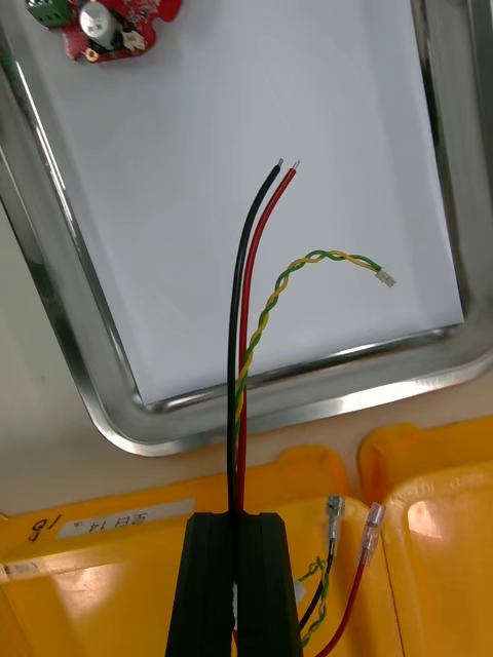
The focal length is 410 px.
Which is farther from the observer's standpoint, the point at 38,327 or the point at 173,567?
the point at 173,567

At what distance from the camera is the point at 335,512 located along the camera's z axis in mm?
216

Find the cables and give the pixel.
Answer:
(245, 308)

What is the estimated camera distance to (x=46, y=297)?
22.5 centimetres

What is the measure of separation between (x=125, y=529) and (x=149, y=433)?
55 millimetres

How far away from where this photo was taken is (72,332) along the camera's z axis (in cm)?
23.0

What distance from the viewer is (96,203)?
0.240 meters

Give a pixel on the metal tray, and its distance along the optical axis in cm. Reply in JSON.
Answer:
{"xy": [308, 395], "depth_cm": 24.8}

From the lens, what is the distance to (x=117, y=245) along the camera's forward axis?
0.247 meters

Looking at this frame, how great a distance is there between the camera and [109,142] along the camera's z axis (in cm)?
23.1

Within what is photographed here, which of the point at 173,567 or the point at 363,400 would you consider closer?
the point at 363,400

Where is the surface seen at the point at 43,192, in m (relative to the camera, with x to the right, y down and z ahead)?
(-0.110, -0.077, 0.229)

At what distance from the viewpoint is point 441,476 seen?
211mm

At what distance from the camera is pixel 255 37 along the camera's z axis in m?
0.215

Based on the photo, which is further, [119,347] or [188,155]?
[119,347]

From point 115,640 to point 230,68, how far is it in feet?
1.392

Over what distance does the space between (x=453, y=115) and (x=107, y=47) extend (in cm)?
18.6

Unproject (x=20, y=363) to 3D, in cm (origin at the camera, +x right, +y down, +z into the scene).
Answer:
(-14.7, 2.4, 27.2)

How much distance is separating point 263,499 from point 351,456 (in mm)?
79
